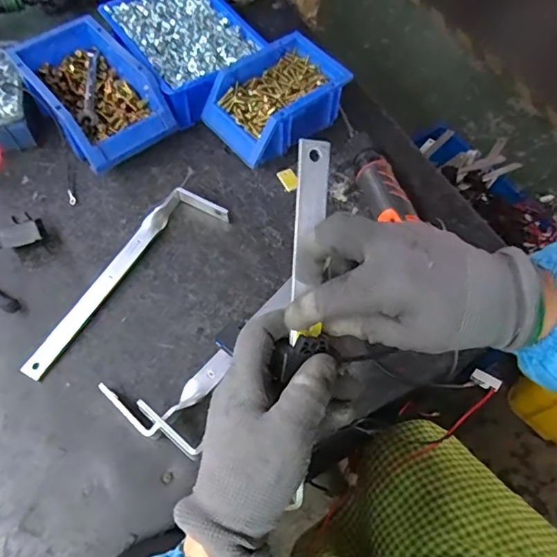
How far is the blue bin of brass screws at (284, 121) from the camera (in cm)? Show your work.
Endpoints: (217, 136), (339, 62)
Real span ≈ 17.1 cm
Span in the image = √((339 − 217)² + (136 − 62)²) = 143 px
Focal length ≈ 480 px
Distance from the camera = focal length × real span / span in the image = 480 × 17.1 / 143 = 57.4 cm
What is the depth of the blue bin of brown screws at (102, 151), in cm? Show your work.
Endpoints: (51, 29), (139, 152)
Real span ≈ 18.2 cm
Span in the image = √((139 − 51)² + (152 − 29)²) = 151 px
Distance from the camera = focal length × real span / span in the image = 480 × 18.2 / 151 = 57.9 cm
